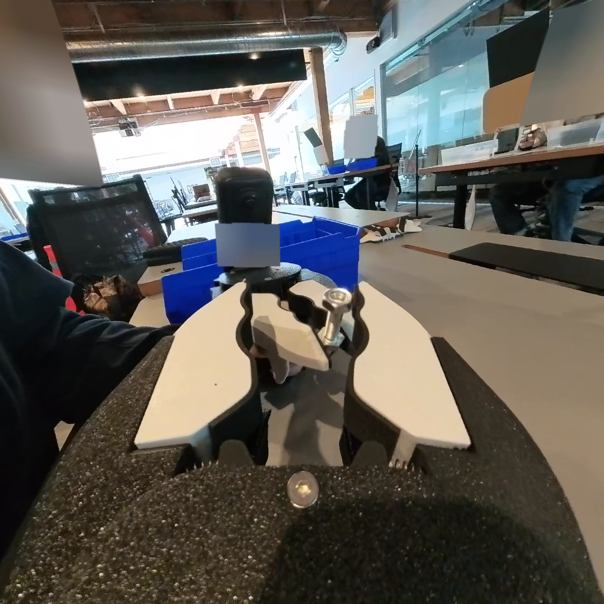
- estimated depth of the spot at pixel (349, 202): 3.8 m.
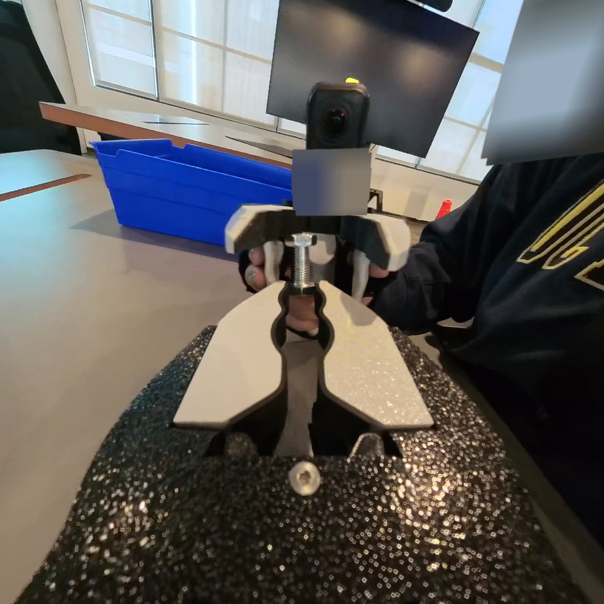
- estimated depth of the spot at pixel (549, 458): 0.2 m.
